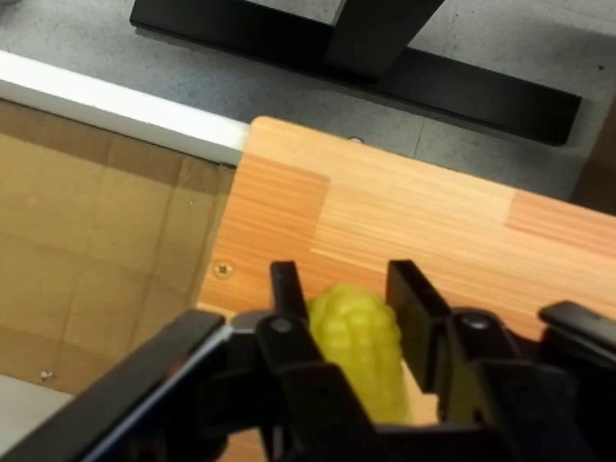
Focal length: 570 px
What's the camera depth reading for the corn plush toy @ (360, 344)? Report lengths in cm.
approx. 16.2 centimeters
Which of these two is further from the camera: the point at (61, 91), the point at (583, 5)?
the point at (583, 5)
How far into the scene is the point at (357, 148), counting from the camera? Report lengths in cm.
approx. 22.7 centimeters
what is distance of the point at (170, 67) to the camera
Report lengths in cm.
approx. 78.3 centimeters
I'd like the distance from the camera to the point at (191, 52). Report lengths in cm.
approx. 78.5 centimeters
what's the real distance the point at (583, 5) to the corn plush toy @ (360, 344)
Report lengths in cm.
approx. 85.1 centimeters
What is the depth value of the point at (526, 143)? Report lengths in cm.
approx. 84.0 centimeters
